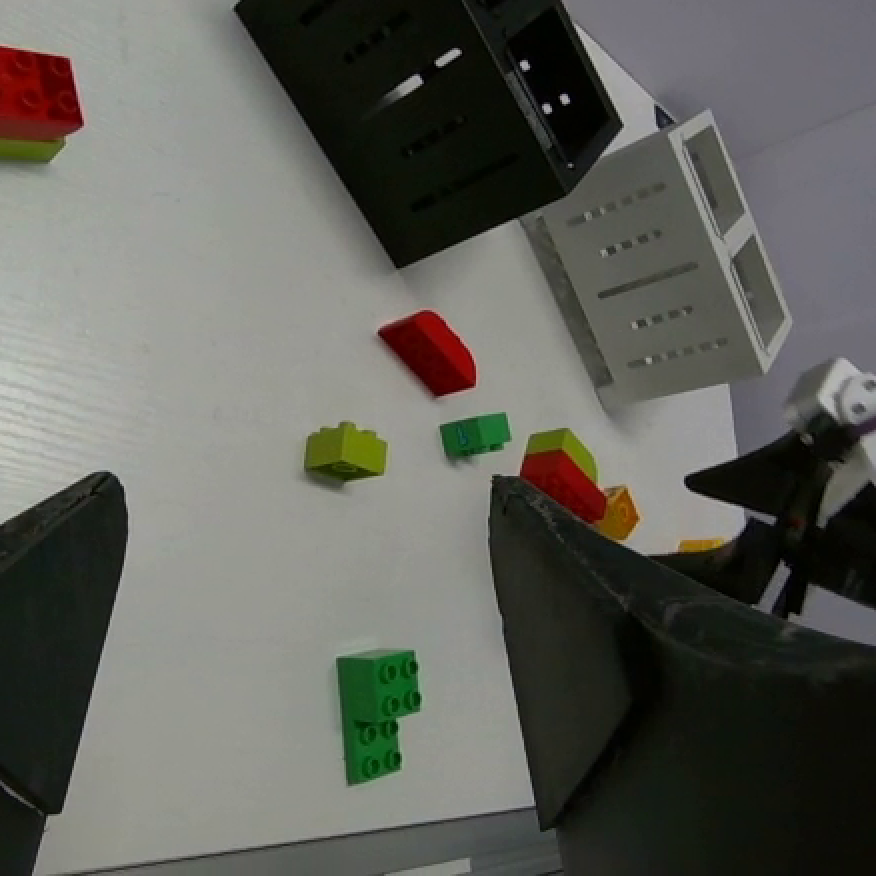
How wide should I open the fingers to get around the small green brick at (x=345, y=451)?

4.5 cm

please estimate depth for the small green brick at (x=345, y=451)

41.4 cm

